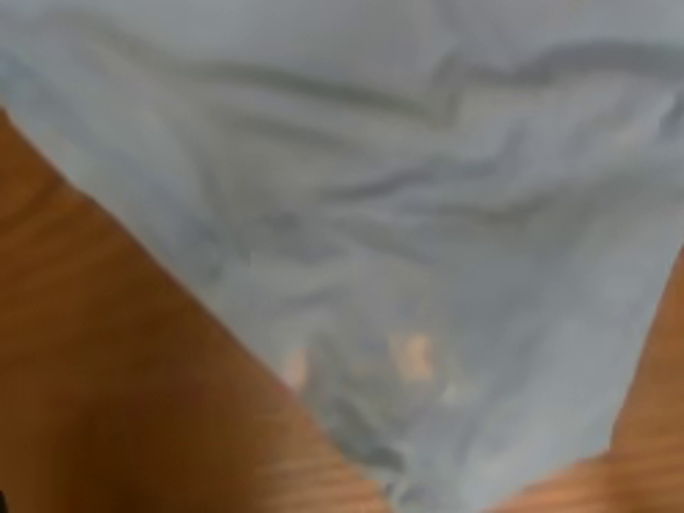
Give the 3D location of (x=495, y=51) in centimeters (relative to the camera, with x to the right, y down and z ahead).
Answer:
(6.1, -8.2, 34.8)

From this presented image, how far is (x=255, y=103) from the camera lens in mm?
363

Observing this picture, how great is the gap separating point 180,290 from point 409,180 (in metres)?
0.107

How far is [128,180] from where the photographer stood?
375 mm

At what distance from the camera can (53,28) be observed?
35.8 cm

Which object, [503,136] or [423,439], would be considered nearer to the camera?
[503,136]

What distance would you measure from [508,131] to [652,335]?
112 millimetres

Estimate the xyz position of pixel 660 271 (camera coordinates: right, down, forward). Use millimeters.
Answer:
(137, 7, 375)

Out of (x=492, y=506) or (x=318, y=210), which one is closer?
(x=318, y=210)

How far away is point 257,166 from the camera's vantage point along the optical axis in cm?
37.0

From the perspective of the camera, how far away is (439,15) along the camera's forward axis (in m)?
0.347

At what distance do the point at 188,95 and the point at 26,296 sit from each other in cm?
11.1

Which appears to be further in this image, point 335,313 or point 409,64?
point 335,313

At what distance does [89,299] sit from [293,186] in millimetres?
99

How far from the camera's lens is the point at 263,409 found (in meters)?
0.402

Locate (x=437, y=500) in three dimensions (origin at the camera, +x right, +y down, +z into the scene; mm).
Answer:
(43, 108, 403)

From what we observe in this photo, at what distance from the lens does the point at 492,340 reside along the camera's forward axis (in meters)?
0.387

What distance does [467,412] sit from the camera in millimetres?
396

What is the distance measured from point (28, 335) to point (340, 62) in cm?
17.6

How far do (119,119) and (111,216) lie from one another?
4.0 centimetres

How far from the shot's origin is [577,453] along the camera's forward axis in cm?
40.0
